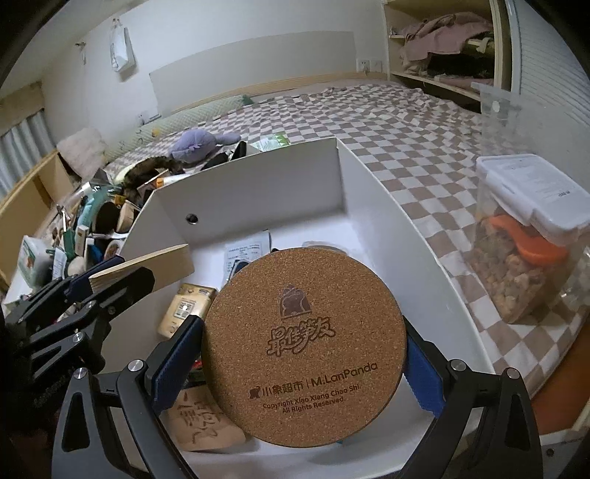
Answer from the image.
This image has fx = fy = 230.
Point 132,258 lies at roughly 20.0 centimetres from the camera.
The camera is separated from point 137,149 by 90.5 centimetres.
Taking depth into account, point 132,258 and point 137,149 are 113.5 centimetres apart.
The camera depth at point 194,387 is 16.1 centimetres.
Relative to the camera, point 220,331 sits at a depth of 10.0 centimetres.
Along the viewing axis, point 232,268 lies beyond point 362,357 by 19.1 centimetres.
